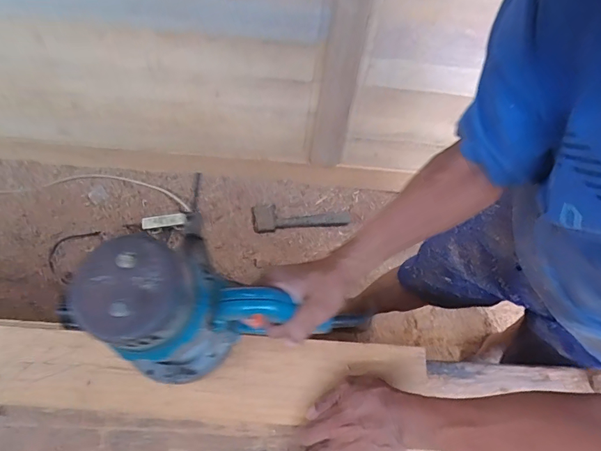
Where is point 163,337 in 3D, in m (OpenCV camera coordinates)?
(-0.131, 0.107, 0.380)

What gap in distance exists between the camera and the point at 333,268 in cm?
43.8

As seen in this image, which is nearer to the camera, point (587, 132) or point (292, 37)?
point (587, 132)

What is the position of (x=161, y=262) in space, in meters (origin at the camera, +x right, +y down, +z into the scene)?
(-0.129, 0.034, 0.372)

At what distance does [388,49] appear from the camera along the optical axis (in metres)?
1.03

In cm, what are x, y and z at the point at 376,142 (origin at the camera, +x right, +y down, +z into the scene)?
(24.3, -26.5, 127.8)

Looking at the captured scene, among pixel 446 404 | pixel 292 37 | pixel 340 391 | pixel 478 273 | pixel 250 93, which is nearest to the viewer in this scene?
pixel 446 404

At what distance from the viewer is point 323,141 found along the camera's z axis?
1302 mm

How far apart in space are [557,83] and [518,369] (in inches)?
16.84

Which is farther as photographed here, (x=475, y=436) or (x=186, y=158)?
(x=186, y=158)

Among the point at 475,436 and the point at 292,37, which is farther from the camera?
the point at 292,37

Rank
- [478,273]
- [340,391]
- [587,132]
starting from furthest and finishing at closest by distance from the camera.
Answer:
[478,273], [340,391], [587,132]

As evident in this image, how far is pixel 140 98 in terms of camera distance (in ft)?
3.76

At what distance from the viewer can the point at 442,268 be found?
28.64 inches

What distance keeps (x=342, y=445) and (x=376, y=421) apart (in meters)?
0.05

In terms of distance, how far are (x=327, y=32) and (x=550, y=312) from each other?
81.3cm

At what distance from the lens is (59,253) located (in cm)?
123.0

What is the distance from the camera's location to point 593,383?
53.1cm

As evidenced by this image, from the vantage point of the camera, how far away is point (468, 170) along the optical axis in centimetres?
43.8

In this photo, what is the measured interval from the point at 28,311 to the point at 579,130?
1.36 meters

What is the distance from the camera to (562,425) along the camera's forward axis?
319 mm

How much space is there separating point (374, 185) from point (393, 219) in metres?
0.98

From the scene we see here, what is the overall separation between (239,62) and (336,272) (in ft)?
2.75
